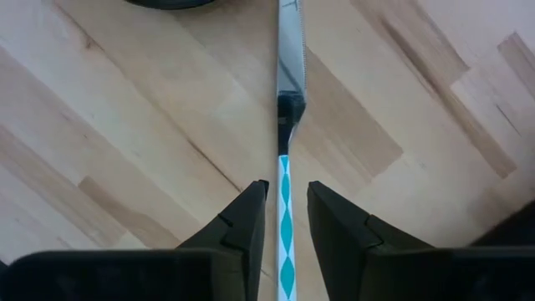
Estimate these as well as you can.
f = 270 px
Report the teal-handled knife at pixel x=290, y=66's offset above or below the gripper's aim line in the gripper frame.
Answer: The up/down offset of the teal-handled knife at pixel x=290, y=66 from the tool axis, in gripper coordinates, is 45 millimetres up.
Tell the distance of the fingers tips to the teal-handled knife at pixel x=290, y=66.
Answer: The teal-handled knife at pixel x=290, y=66 sits 83 millimetres from the gripper's fingertips.
